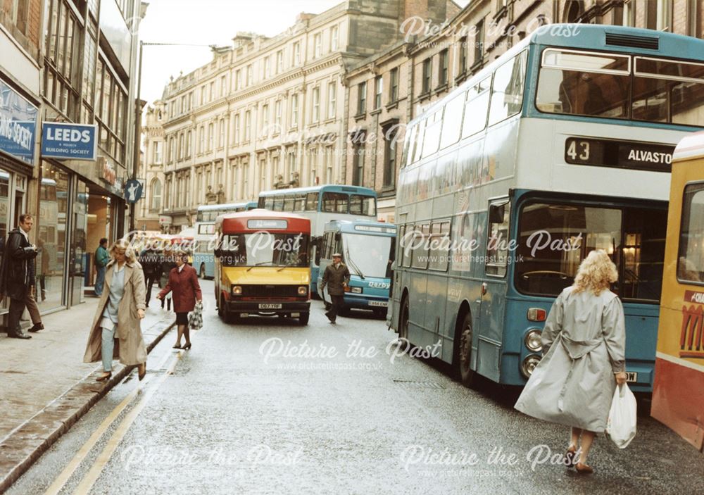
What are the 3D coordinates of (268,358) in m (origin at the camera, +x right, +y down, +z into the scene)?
(-1.36, 1.82, 15.06)

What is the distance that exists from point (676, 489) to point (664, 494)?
0.27m

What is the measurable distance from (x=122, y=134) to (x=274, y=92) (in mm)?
36356

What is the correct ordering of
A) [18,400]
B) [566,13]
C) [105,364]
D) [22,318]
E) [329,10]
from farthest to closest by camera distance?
[329,10], [566,13], [22,318], [105,364], [18,400]

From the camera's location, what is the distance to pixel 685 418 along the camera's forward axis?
23.2 ft

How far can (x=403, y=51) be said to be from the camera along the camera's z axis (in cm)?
4741

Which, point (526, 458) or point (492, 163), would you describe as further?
point (492, 163)

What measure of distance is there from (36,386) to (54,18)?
1171cm

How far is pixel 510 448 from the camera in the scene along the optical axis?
817 cm

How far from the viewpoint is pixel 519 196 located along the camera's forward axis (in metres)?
10.1

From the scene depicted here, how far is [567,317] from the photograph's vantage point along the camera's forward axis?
7.51 metres

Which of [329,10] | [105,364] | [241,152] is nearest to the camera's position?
[105,364]

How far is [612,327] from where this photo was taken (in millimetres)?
7383

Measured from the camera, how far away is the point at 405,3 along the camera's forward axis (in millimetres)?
58812

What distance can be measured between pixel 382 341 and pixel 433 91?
26.4 metres

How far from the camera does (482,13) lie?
125ft

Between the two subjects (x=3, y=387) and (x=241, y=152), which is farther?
(x=241, y=152)

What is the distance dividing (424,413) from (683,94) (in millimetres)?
4575

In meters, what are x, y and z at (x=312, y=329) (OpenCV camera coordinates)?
(-0.92, 1.90, 21.44)

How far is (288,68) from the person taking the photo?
66312 millimetres

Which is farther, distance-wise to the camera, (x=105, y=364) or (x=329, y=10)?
(x=329, y=10)

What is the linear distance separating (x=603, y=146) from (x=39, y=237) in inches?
498

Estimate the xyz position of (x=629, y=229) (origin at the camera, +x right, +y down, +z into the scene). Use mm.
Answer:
(3026, -200, 10070)
